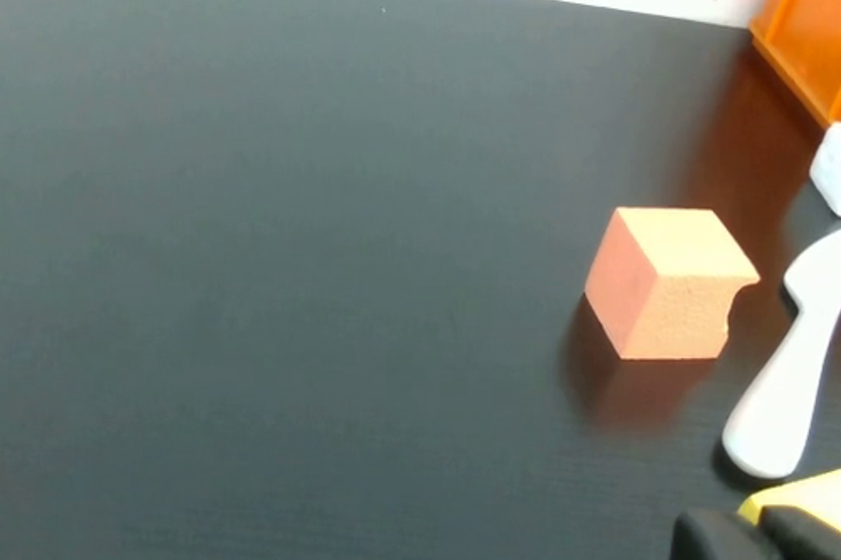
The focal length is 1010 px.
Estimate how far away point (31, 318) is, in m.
0.315
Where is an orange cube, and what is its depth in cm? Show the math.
Location: (670, 269)
Edges: (587, 282), (742, 286)
Span in the image = sqrt((742 - 587)**2 + (286 - 282)**2) = 155 px
Physical span ~ 5.3 cm
Depth = focal length * physical span / span in the image = 1010 * 5.3 / 155 = 34.5 cm
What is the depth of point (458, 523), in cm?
28.0
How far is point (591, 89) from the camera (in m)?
0.502
